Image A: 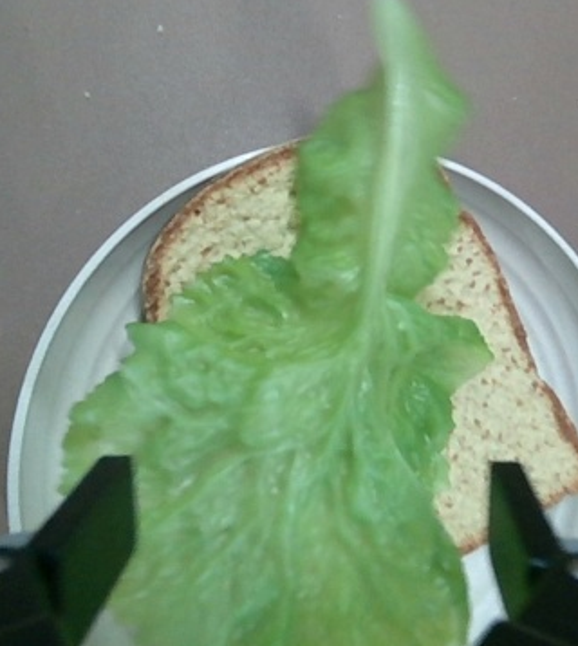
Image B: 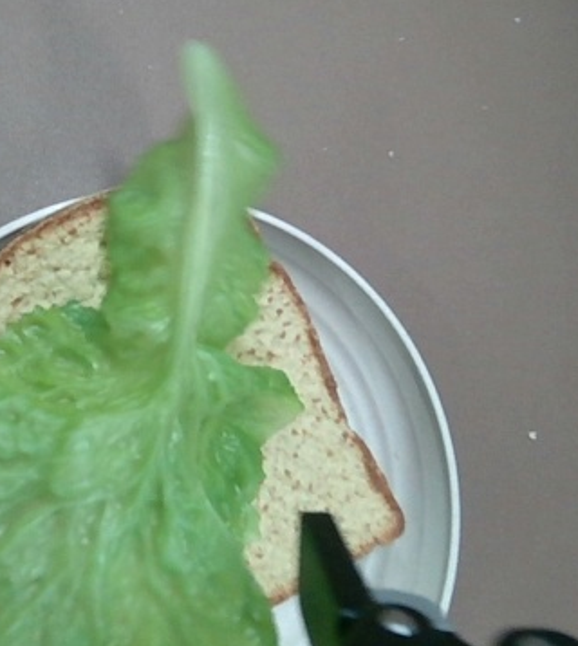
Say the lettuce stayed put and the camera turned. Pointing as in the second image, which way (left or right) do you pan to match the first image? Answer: left
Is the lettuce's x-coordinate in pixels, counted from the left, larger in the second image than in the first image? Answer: no
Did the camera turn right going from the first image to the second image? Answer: yes
